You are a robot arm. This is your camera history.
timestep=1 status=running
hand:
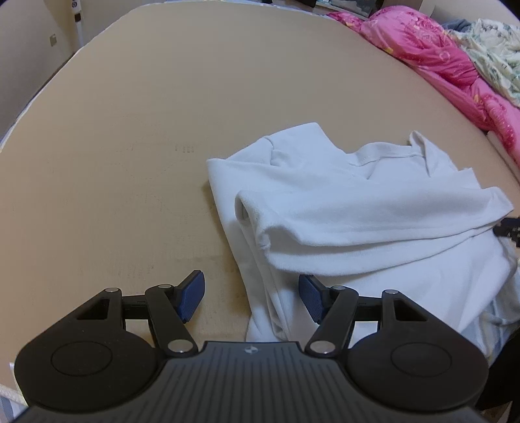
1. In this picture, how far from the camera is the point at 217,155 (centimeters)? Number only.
26.9
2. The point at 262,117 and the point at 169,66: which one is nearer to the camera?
point at 262,117
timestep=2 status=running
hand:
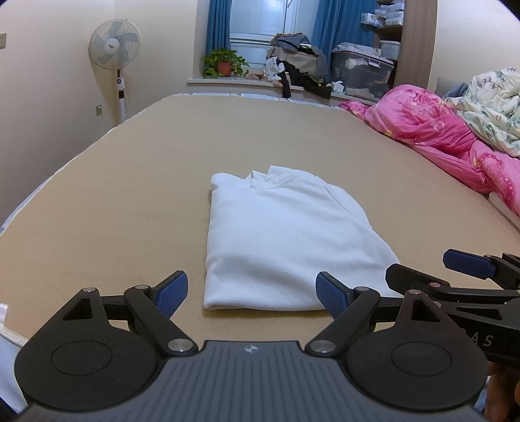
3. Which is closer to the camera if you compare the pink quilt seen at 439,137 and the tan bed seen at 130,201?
tan bed
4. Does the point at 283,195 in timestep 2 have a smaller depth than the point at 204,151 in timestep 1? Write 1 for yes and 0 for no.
0
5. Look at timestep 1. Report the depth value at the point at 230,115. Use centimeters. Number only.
31.3
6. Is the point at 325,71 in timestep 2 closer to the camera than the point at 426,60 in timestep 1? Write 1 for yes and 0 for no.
0
